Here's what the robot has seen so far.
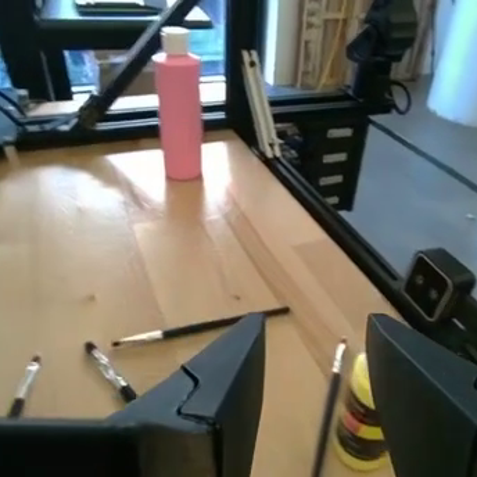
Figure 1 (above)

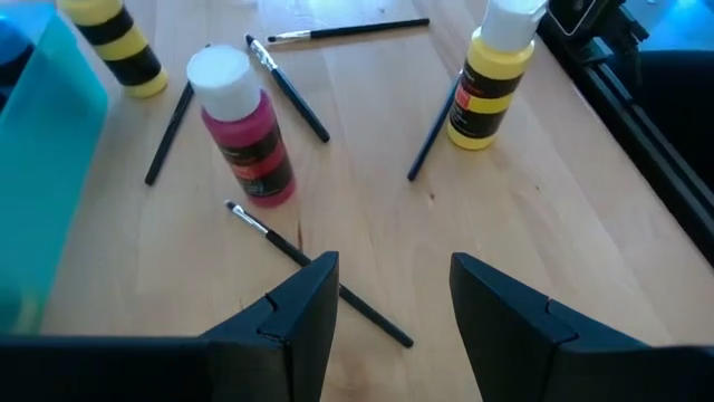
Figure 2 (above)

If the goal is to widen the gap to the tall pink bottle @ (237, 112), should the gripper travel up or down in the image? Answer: Down.
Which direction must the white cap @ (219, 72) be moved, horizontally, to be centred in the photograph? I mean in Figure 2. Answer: Right.
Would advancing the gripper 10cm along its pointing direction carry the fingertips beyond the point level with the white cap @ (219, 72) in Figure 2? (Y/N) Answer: Y.
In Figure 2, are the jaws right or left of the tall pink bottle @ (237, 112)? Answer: Right.
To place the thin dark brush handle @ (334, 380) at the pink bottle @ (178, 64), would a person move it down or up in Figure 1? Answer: Up.
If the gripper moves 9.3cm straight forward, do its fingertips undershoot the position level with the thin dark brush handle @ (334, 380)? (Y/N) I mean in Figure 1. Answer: Y.
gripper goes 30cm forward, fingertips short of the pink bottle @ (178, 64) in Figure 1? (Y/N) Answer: Y.
